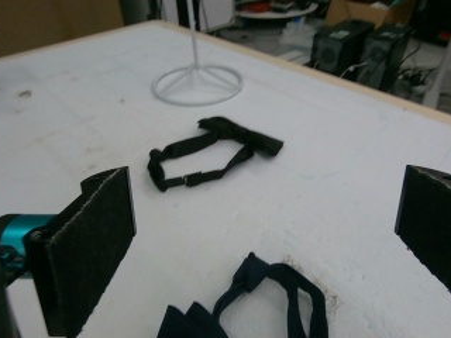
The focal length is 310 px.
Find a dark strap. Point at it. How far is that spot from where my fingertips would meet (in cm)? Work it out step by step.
Where the fingertips would meet: pixel (257, 186), depth ~ 11.2 cm
Dark strap: pixel (223, 130), depth ~ 34.0 cm
Forward = object depth - fingertip depth = 34.0 - 11.2 = 22.8 cm
Right of the fingertips ~ -1.9 cm
Down from the fingertips ~ -4.9 cm
Straight-line distance = sqrt(forward**2 + right**2 + down**2) = sqrt(22.8**2 + (-1.9)**2 + (-4.9)**2) = 23.4 cm
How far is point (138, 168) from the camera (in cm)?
31.6
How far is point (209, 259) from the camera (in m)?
0.233
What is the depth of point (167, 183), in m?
0.283
